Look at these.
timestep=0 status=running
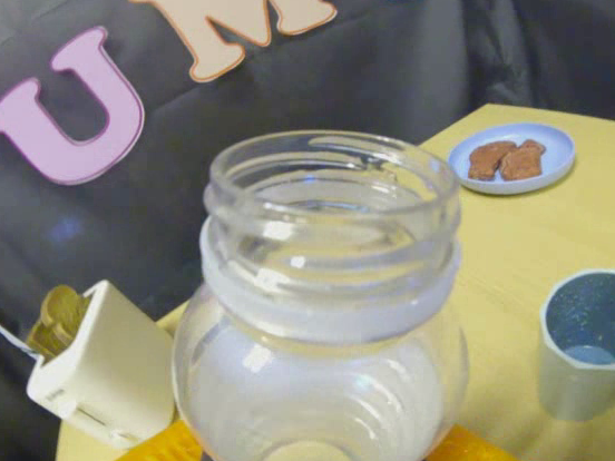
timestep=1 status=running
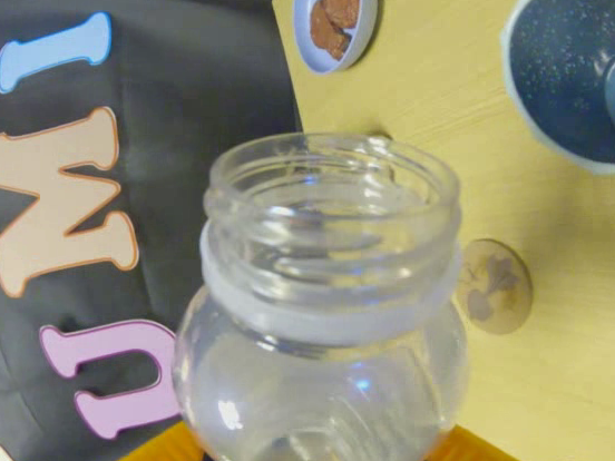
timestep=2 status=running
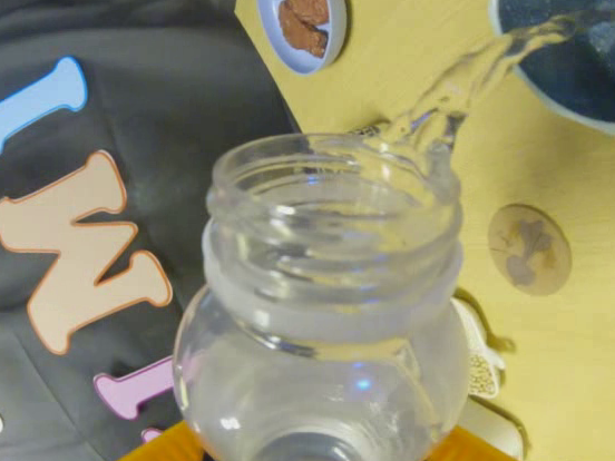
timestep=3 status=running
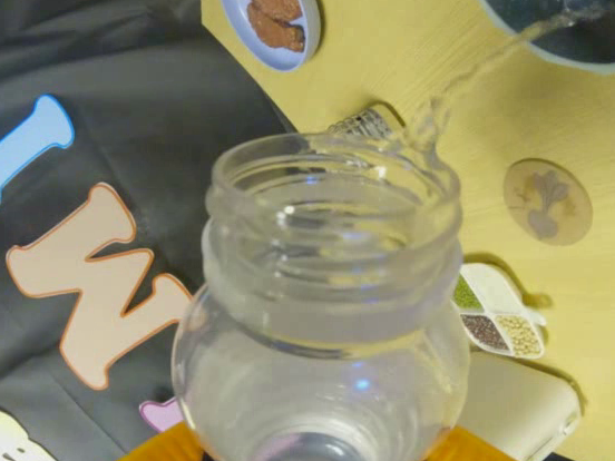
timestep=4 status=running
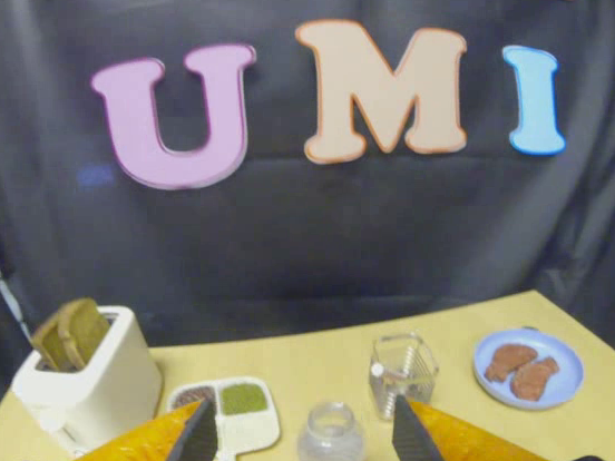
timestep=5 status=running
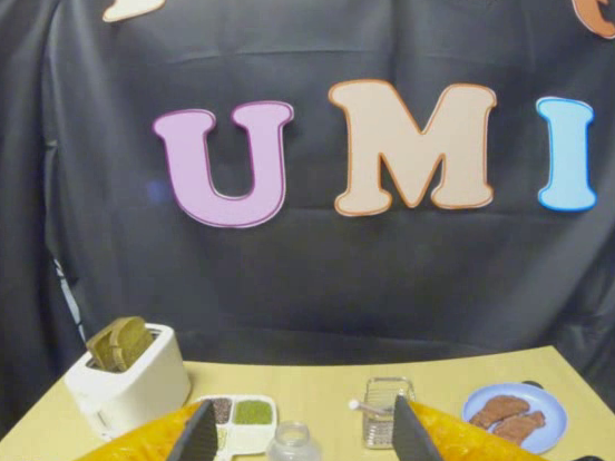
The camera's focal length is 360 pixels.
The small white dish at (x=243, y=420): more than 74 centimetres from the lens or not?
No

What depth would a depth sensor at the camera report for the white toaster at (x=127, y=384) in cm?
About 40.8 centimetres

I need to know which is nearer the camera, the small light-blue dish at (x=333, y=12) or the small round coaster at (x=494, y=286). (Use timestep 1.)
The small round coaster

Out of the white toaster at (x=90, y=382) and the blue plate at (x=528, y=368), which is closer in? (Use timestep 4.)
The white toaster

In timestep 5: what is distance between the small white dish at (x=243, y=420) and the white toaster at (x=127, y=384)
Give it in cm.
About 20.4 centimetres

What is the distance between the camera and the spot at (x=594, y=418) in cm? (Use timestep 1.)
About 16.7 centimetres

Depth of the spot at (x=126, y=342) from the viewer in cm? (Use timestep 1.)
About 60.4 centimetres

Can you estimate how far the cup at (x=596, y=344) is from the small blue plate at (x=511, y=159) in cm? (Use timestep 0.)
About 35.3 centimetres

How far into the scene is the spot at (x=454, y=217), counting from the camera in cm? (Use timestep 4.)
About 73.6 centimetres

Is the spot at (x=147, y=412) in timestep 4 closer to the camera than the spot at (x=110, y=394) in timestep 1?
Yes

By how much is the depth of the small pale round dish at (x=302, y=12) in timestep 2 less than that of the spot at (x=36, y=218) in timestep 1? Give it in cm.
19.6 centimetres

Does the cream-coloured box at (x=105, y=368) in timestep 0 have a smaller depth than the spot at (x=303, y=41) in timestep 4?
Yes

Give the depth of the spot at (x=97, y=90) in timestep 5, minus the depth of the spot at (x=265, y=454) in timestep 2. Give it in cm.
62.6 centimetres

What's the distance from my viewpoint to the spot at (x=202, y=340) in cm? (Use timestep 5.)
About 82.9 centimetres

